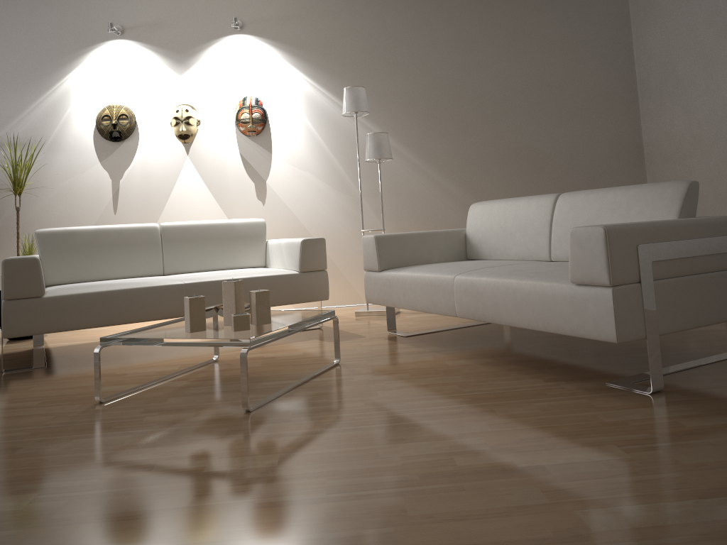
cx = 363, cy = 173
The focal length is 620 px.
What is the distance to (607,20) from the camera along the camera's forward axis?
17.6 ft

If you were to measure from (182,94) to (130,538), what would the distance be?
13.7 ft

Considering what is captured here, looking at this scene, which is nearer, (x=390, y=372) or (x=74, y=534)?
(x=74, y=534)

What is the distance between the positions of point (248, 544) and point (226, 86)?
424 cm

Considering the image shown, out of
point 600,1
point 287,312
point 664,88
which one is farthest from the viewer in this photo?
point 600,1

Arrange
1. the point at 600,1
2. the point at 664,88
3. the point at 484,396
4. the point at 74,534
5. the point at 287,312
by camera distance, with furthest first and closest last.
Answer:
the point at 600,1 → the point at 664,88 → the point at 287,312 → the point at 484,396 → the point at 74,534

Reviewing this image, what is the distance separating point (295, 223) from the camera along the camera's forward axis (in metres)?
5.06

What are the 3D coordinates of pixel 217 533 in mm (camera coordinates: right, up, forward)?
(-306, -757, 1306)

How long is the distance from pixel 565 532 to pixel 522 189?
4.11 m

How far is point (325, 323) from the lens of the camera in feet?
13.7

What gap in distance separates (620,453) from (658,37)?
13.6ft

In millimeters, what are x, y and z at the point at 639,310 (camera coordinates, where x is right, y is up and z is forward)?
(936, -467, 2110)

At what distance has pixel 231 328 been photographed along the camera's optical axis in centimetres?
249

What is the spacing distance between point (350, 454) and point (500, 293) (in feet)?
3.50

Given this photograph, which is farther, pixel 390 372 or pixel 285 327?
pixel 390 372

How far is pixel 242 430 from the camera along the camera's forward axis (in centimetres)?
199

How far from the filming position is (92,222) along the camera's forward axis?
497 centimetres

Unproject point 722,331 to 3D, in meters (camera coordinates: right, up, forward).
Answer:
(1.78, -0.79, 3.08)

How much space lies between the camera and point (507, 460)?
1606 millimetres

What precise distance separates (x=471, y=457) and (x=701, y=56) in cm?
381

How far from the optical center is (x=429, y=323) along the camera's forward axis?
12.8 feet

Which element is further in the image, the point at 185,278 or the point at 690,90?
the point at 690,90

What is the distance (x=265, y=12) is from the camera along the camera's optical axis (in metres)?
5.20
